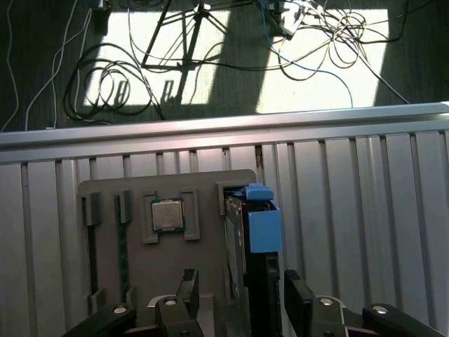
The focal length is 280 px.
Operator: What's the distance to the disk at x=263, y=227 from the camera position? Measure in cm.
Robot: Close to 17.7 cm.
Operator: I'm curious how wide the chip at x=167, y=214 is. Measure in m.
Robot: About 0.035 m, judging by the image.
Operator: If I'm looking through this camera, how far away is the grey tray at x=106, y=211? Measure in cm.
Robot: It's about 31.6 cm away.
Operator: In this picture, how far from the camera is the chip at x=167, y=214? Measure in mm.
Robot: That's 312 mm.
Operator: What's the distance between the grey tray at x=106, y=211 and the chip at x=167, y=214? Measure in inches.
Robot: About 2.8 in apart.
